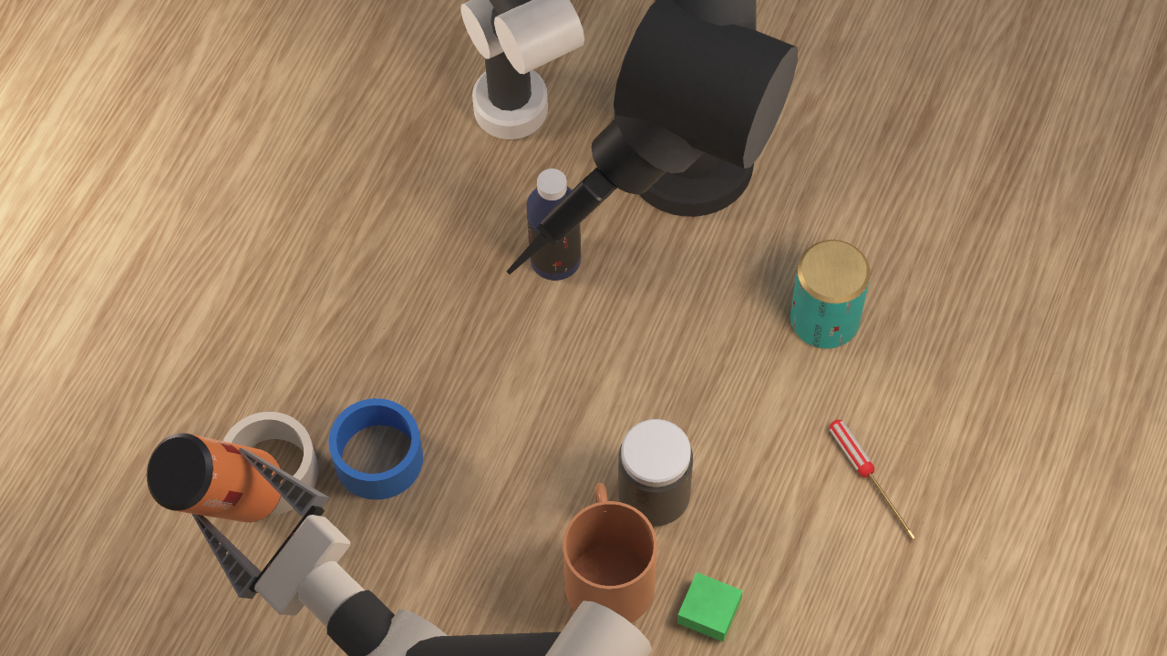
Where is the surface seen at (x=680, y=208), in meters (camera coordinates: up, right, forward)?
(0.129, 0.105, 2.336)

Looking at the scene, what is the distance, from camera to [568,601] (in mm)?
2151

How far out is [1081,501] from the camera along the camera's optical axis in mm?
2194

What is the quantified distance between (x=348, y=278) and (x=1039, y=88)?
2.625 feet

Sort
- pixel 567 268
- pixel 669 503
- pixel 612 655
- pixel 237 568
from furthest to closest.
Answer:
1. pixel 567 268
2. pixel 669 503
3. pixel 237 568
4. pixel 612 655

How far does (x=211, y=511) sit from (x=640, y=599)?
1.519 ft

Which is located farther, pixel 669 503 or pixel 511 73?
pixel 511 73

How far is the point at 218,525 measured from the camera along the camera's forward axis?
2.194m

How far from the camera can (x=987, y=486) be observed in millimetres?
2203

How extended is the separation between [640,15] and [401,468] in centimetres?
63.9

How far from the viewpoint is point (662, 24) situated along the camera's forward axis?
5.690 feet

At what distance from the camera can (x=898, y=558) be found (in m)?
2.168

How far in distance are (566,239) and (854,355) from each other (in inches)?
12.88

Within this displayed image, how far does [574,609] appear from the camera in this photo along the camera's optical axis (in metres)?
2.138

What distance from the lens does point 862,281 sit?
2189mm

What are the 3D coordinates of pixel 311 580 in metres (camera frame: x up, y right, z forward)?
(-0.210, -0.226, 1.799)

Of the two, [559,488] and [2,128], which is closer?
[559,488]
